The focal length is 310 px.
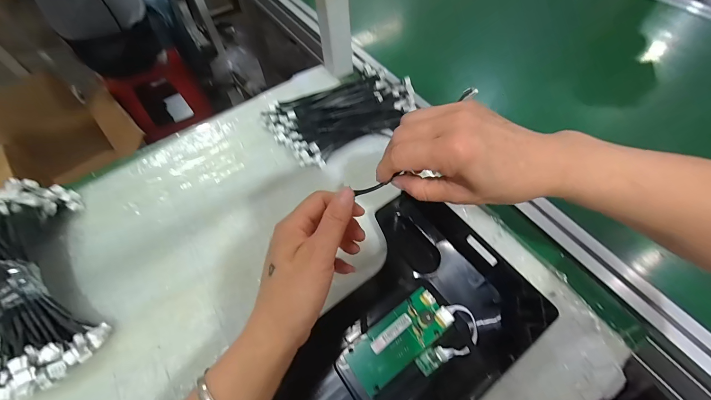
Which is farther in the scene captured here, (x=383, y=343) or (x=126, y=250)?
(x=126, y=250)

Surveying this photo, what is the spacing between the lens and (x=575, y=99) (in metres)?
1.030

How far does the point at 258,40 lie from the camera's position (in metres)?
1.187

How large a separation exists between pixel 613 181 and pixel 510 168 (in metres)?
0.069

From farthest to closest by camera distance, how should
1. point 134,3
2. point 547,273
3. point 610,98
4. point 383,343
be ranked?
point 134,3, point 610,98, point 547,273, point 383,343

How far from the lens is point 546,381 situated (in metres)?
0.301

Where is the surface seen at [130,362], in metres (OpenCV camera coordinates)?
(-0.235, 0.170, 0.327)

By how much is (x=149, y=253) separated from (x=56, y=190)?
0.566ft

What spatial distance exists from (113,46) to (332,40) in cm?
100.4

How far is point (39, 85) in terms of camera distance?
4.458 feet

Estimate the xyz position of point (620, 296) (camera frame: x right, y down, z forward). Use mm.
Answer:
(295, 107, 348)

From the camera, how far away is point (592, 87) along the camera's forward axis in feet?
3.152

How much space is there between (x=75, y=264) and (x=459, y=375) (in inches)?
18.48

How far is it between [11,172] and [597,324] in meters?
2.066

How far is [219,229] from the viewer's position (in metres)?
0.408

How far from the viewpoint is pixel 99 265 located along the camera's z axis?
0.389 m

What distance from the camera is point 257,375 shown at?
7.48 inches

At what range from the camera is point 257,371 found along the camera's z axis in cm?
19.0

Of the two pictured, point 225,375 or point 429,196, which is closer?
point 225,375

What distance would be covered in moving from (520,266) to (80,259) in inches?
21.37

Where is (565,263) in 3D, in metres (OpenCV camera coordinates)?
(0.248, 0.075, 0.368)

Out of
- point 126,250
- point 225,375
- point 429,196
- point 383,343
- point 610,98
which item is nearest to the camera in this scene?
point 225,375

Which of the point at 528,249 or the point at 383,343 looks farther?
the point at 528,249
